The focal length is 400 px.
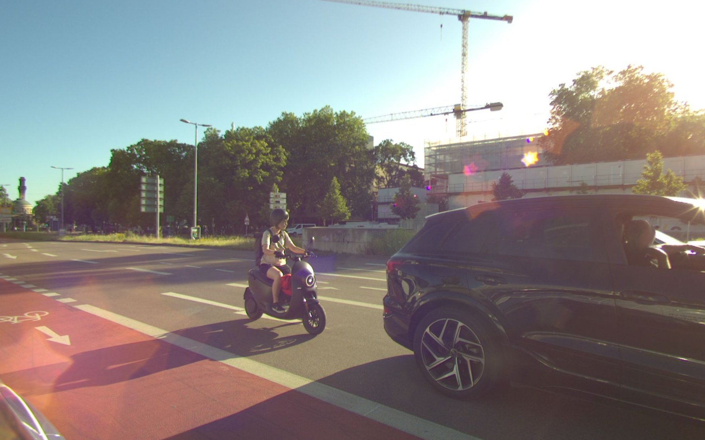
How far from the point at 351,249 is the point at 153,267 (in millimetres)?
7501

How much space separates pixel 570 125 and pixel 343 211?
109ft

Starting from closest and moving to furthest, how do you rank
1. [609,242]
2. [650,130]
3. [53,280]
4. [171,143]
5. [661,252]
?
[609,242] < [661,252] < [53,280] < [650,130] < [171,143]

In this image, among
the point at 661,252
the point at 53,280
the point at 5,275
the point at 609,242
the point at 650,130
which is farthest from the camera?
the point at 650,130

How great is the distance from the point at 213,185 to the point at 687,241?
59332mm

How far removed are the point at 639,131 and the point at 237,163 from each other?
176ft

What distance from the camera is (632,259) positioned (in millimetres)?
2737

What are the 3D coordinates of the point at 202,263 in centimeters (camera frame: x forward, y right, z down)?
(1557, -579, 163)

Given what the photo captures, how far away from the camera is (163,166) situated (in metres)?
75.4

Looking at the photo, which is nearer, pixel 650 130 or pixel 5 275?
pixel 5 275

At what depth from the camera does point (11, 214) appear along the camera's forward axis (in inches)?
2707

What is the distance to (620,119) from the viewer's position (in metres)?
47.9

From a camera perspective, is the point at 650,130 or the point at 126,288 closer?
the point at 126,288

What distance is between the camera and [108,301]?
8.11m

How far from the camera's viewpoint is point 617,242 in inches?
107

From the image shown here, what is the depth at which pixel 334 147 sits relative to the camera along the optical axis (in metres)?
78.5

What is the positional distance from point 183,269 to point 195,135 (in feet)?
59.1

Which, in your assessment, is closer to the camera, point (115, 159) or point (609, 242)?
point (609, 242)

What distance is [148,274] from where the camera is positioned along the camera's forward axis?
1233 cm

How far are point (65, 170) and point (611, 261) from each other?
195 feet

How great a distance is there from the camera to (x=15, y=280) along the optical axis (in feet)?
36.7

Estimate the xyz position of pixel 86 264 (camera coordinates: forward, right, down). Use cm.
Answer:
(1600, -1057, 172)

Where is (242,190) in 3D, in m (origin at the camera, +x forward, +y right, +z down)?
(60.81, -16.60, -4.28)
